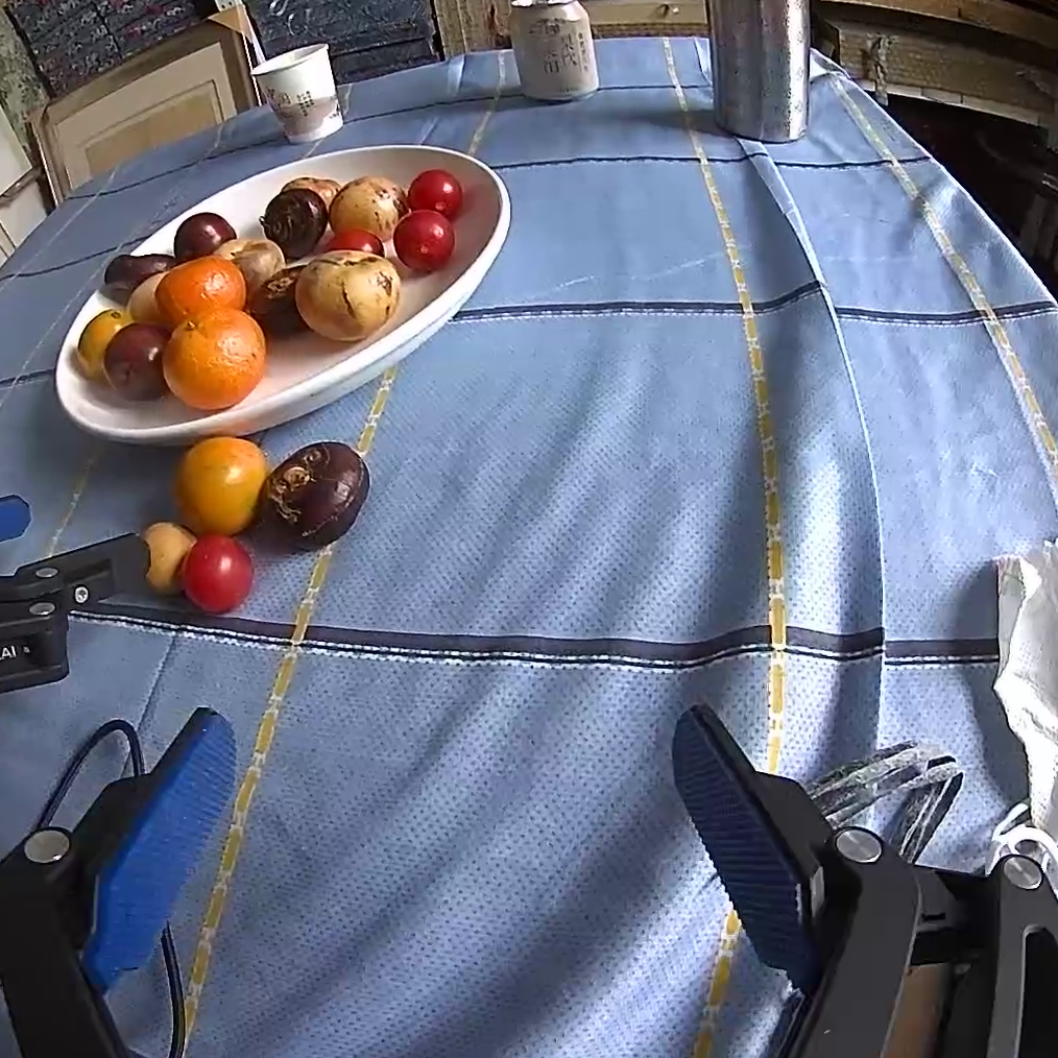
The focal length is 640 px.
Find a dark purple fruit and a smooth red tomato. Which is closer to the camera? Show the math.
Dark purple fruit: pixel (316, 494), depth ≈ 22.1 cm
Smooth red tomato: pixel (427, 234), depth ≈ 28.2 cm
Comparison: 22.1 < 28.2
Answer: dark purple fruit
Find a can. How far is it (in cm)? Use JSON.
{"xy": [548, 27], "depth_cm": 37.0}
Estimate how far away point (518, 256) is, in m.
0.31
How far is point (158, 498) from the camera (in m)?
0.27
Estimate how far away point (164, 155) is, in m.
0.60
